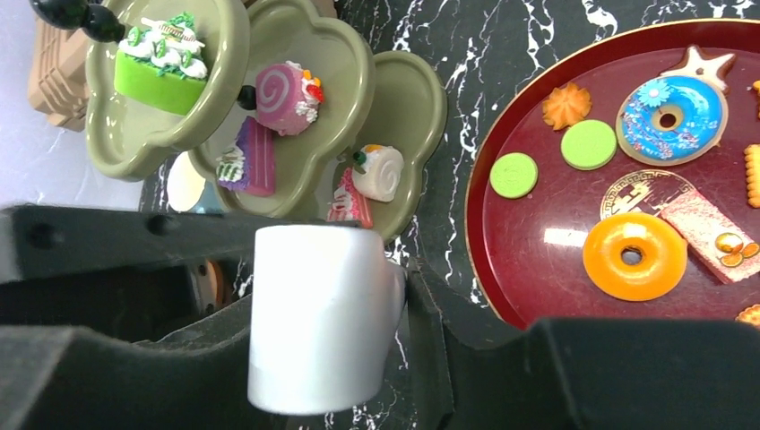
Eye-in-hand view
From the camera's view, does the green cake add to the count of things on the gripper's right side?
no
If this image were shown on a transparent display and viewed from its back, is the green cake to the left or right of the white cylinder @ <328, 284>?
right
Is the pixel column number of the blue donut higher than that of the image's centre column?
yes
Once the picture is rotated 180 degrees, which would have the larger top-origin y pixel value, the blue donut or the green cake?
the green cake
If a rail moved the gripper sideways until it reached the blue donut, would it carry the gripper left or right in the camera image?
right
Trimming the image from the top edge downward, which of the white cylinder @ <328, 284> or the blue donut stays visible longer?
the white cylinder
